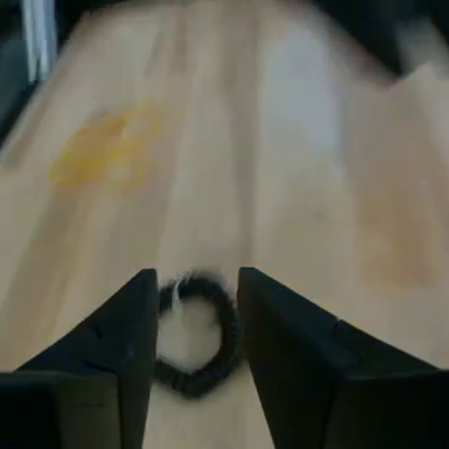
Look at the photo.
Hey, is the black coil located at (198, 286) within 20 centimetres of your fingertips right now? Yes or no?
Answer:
Yes.
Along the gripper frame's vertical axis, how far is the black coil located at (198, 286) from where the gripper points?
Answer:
Down 3.3 centimetres.
